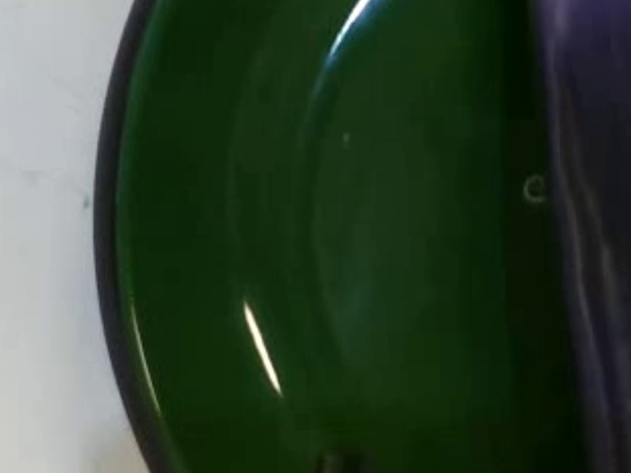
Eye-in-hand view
Q: Would you say the spot at (404,374) sits under 60 centimetres away from the camera?
A: yes
Q: Give the 3D distance separating the spot at (104,3) and the green plate near (349,246). Reply in plain English.
A: Around 7.8 centimetres, point to point.
Q: From the camera's point of view, is the green plate near (349,246) more than 60 centimetres away?
A: no
Q: Along the viewing direction, how far away is the spot at (437,94)? Reply in plain English.
A: 25.5 centimetres or so.
